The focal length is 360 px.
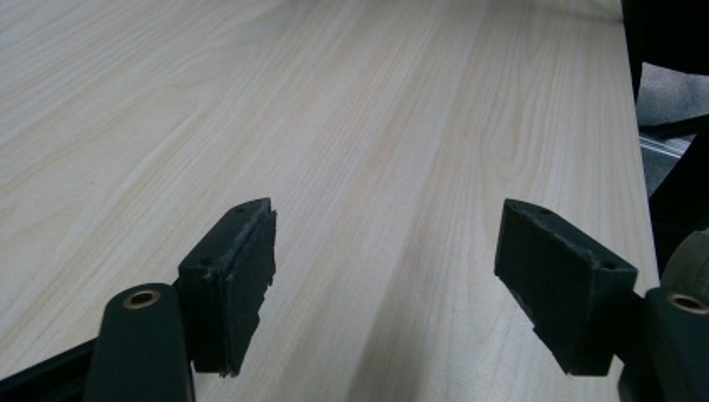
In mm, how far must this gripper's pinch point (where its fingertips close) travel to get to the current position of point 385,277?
38

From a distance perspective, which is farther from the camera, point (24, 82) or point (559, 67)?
point (559, 67)

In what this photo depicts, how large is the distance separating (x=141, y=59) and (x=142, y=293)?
0.194 meters

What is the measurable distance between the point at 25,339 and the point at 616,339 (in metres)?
0.169

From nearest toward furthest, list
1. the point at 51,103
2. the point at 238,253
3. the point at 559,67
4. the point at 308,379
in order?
the point at 238,253
the point at 308,379
the point at 51,103
the point at 559,67

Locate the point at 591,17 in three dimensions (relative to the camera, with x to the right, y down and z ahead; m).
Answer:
(0.187, -0.145, 0.285)

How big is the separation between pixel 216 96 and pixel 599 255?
0.618 feet

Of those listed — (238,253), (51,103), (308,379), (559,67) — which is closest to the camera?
(238,253)

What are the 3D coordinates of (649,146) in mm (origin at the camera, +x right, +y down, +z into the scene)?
(885, -164, 1080)

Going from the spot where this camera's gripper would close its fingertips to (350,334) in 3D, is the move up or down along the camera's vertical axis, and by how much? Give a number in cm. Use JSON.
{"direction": "down", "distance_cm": 4.0}

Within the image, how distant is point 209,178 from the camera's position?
0.540 ft

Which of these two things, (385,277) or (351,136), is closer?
(385,277)

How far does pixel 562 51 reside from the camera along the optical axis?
0.827 feet

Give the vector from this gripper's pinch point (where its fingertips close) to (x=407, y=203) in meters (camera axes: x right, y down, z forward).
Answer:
(0.014, -0.006, 0.052)

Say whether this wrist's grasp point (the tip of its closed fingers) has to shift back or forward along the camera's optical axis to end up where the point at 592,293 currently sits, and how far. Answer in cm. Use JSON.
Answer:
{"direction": "back", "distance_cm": 4.6}

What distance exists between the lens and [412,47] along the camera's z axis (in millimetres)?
238

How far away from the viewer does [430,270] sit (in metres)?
0.147

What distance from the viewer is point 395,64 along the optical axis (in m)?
0.226

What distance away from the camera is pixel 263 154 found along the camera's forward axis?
17.5 centimetres

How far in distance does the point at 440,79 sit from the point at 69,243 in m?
0.204

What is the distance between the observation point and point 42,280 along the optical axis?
132mm

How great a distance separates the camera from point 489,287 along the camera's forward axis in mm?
145

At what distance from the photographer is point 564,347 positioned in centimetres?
7.4

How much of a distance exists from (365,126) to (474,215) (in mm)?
72

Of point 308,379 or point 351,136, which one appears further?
point 351,136

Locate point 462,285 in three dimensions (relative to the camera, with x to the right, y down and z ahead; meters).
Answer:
(0.043, 0.033, 0.144)

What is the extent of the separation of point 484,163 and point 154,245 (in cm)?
15.5
